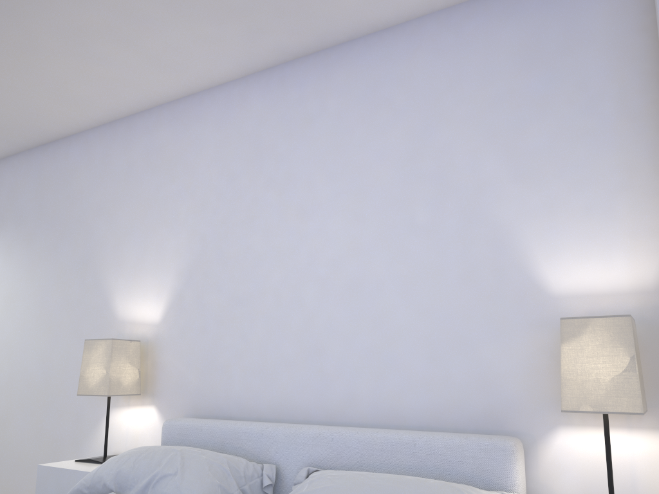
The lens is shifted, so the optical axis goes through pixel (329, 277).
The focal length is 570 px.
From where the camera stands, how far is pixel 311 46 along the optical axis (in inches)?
103

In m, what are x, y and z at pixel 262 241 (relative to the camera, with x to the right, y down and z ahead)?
(-0.31, -0.17, 2.66)

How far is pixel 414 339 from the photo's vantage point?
220cm

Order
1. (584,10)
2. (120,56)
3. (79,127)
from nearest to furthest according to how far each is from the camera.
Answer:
(584,10)
(120,56)
(79,127)

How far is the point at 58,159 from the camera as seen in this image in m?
3.63

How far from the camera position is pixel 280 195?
2.65 m

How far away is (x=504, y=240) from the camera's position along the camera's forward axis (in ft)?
6.80

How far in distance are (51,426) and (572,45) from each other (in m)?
3.23

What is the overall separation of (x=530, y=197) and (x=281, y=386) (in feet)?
4.21

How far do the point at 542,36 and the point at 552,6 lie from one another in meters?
0.12

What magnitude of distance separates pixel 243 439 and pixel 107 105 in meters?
2.04

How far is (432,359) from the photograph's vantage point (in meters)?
2.15

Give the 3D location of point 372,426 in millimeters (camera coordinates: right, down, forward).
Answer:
(170, 586, 2236)

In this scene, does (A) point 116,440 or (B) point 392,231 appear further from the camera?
(A) point 116,440

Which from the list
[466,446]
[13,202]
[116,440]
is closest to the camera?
[466,446]

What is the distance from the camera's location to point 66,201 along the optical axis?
11.6 feet

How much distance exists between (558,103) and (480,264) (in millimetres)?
637

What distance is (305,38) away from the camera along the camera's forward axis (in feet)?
8.38

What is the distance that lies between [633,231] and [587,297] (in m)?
0.26

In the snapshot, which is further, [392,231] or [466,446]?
[392,231]

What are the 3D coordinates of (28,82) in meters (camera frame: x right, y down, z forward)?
(-1.56, -1.01, 2.95)

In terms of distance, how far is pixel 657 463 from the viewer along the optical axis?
1.73 m
